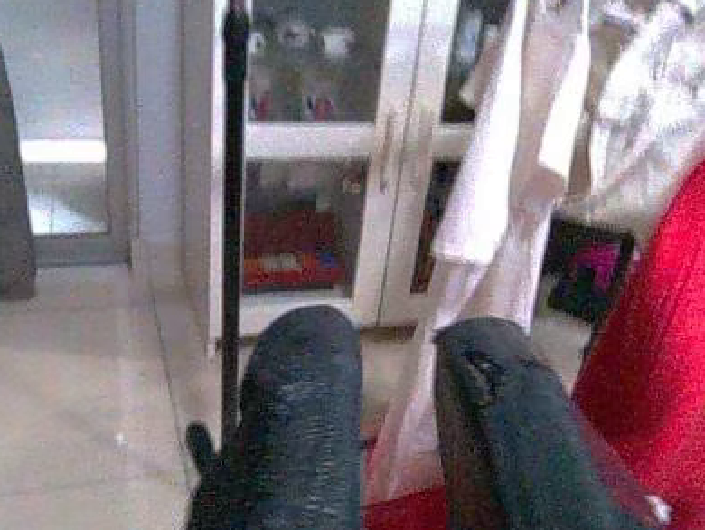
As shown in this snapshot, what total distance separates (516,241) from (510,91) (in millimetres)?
192

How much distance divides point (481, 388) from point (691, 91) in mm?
1008

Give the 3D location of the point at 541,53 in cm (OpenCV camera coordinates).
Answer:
(22.0, -24.5, 86.5)

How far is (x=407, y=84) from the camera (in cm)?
126.6

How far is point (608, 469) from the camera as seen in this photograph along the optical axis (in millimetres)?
64

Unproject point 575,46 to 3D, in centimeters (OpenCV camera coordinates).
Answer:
(25.0, -24.3, 83.0)

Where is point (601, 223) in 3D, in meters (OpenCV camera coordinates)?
(0.343, -0.056, 1.016)

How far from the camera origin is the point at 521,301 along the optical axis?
0.961 meters

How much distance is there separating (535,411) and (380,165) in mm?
1261

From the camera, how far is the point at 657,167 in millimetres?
973

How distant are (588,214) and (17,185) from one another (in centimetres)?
97.8

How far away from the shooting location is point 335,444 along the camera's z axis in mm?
68

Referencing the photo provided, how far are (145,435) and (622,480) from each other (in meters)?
1.196

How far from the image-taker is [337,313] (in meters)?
0.099

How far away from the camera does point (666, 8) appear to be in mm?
955

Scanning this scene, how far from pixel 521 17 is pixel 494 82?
112mm

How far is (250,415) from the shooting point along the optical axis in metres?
0.072

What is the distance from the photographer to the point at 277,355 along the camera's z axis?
7.9cm
